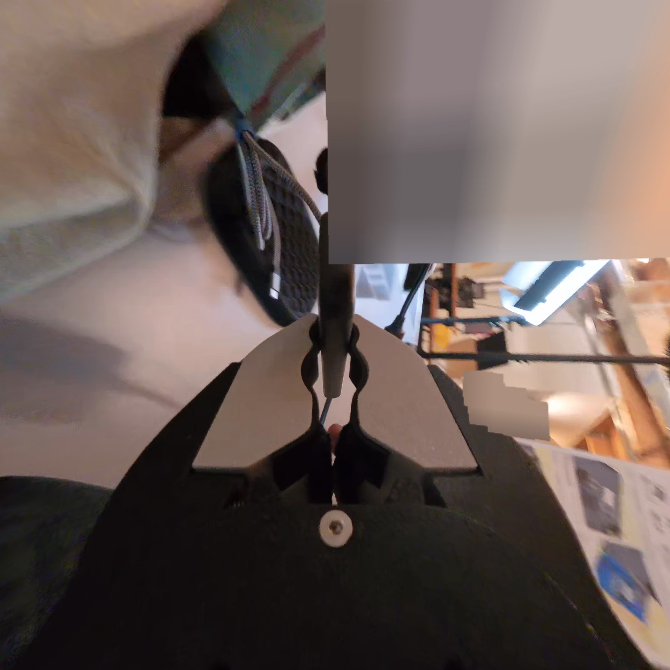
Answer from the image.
1. How far back from the lens is the spot at (470, 344)? Give it in meters. Answer in a sentence.
The camera is 2.13 metres from the spot at (470, 344).
2. Looking at this photo, is the spot at (622, 385) or the spot at (299, 630) farther from where the picture was taken? Answer in a sentence.
The more distant is the spot at (622, 385).
3. Looking at this photo, would you say the spot at (562, 482) is nearer to the camera than the spot at (454, 349)? True or false?
true
4. How far are the spot at (470, 344) and the spot at (454, 349) from each other? Give it in meters. Tell me briefly.
Best guess: 0.13 metres.
